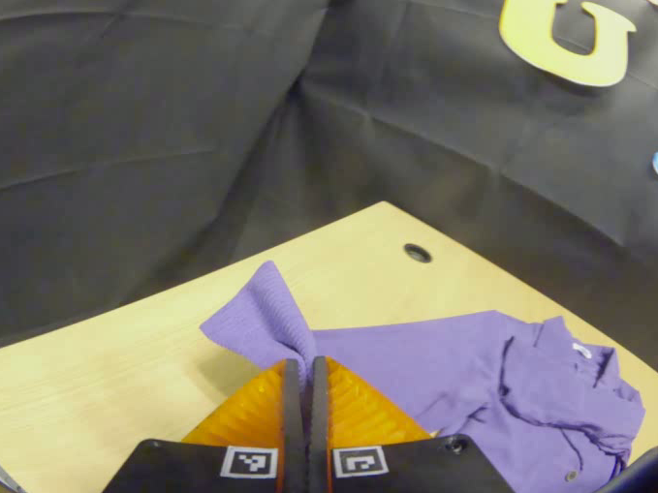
- Quick one: depth of the light wooden table at [102, 379]? No need to be exact.
- 186 millimeters
- Quick one: depth of the purple button-front shirt at [460, 369]? No need to be exact.
- 327 millimeters
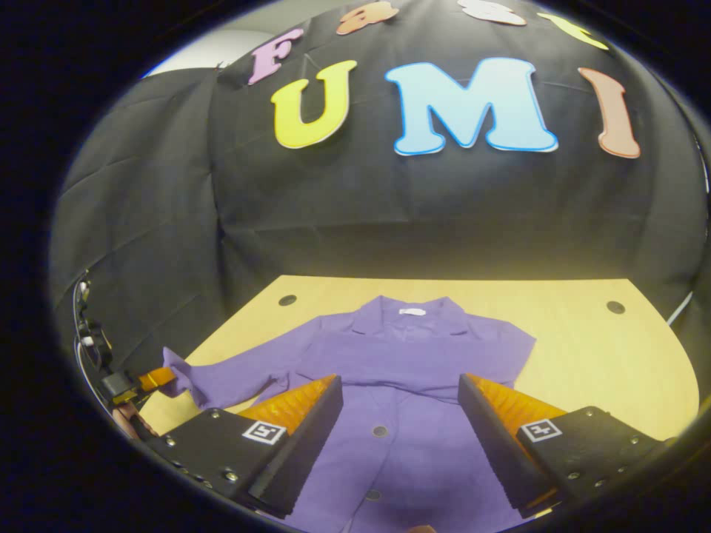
- Quick one: depth of the table at [595, 355]? No need to be exact.
- 211 millimeters
- Quick one: depth of pixel [395, 220]? No need to be exact.
- 555 millimeters
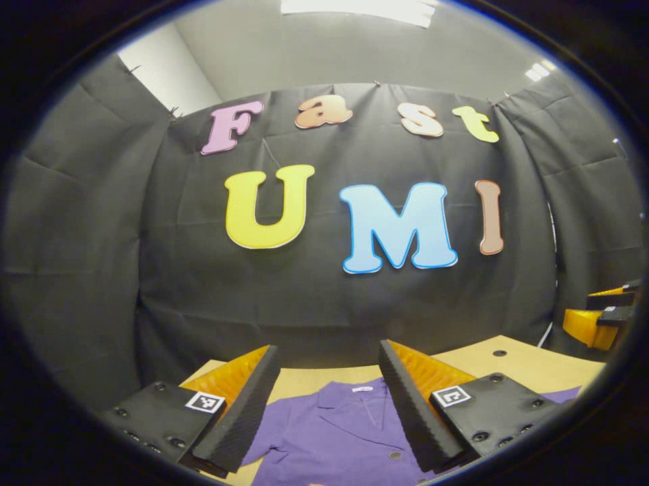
- Quick one: depth of pixel [176, 298]? No need to be exact.
- 686 millimeters
- Quick one: depth of pixel [494, 322]? No need to be exact.
- 639 millimeters
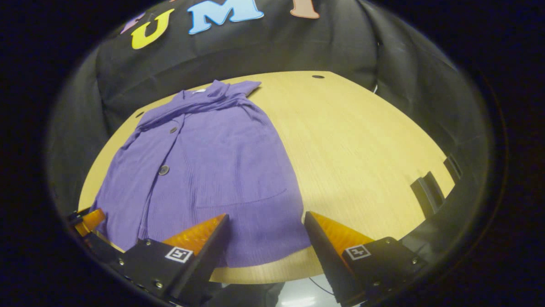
- Quick one: depth of pixel [250, 79]? No need to be exact.
- 540 millimeters
- Quick one: depth of pixel [198, 66]? No need to be exact.
- 509 millimeters
